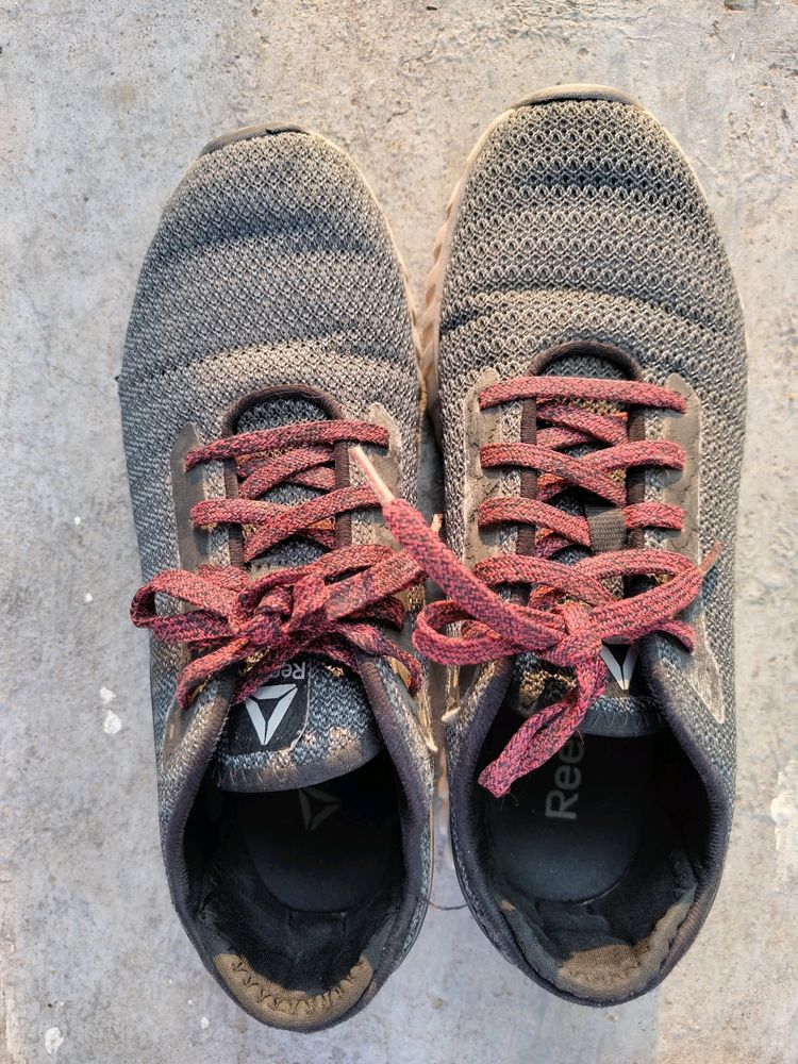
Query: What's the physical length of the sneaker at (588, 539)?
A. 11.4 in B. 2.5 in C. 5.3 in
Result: A
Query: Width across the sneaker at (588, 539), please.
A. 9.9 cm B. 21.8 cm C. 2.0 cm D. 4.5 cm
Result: A
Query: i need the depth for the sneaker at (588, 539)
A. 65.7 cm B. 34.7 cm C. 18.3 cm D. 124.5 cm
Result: B
